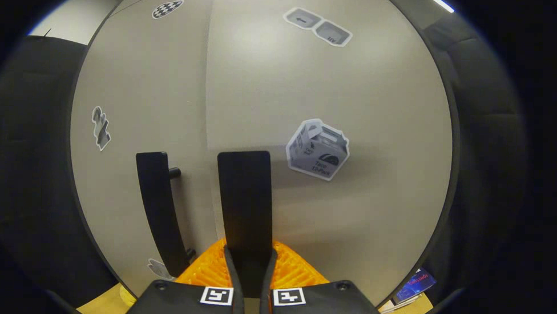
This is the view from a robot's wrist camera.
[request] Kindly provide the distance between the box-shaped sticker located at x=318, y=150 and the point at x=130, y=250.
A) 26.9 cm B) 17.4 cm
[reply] A
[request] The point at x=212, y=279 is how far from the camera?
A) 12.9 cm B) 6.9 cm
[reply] B
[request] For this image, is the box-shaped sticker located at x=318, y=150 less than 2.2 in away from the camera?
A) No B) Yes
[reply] A
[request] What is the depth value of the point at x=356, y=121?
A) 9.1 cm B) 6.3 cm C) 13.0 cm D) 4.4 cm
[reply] C
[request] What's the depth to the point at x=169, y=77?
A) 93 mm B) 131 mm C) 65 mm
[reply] B
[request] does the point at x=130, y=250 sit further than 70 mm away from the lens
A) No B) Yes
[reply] B
